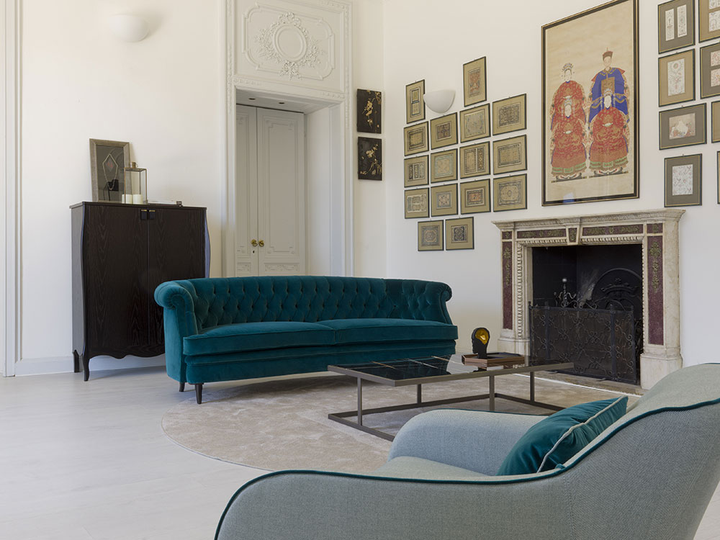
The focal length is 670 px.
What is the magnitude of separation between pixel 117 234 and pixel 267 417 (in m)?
2.35

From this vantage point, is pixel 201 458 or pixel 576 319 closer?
pixel 201 458

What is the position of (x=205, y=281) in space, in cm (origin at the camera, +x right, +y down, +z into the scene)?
(-116, 8, 503)

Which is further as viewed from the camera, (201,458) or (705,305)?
(705,305)

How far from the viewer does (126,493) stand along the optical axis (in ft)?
8.61

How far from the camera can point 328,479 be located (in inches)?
47.3

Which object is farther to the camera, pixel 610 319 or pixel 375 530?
pixel 610 319

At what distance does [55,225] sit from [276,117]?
282 cm

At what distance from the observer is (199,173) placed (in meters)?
6.32

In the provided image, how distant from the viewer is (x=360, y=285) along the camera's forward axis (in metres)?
5.66

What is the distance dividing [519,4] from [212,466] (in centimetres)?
484

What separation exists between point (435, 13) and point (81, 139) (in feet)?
12.0

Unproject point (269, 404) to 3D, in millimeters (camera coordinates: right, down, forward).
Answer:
(-580, 862, 4309)

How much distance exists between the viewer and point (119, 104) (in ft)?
19.4

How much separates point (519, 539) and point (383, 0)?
7.29m

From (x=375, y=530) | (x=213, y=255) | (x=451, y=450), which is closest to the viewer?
(x=375, y=530)

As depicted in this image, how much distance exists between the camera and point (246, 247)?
729 centimetres

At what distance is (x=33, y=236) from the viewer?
555 centimetres

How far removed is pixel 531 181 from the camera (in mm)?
5836

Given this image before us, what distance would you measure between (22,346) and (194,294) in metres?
1.86

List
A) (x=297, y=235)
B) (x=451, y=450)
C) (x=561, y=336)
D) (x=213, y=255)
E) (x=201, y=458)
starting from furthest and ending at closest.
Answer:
(x=297, y=235), (x=213, y=255), (x=561, y=336), (x=201, y=458), (x=451, y=450)

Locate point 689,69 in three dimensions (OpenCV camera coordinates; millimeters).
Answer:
(2279, -1387, 4645)

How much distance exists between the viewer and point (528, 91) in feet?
19.1
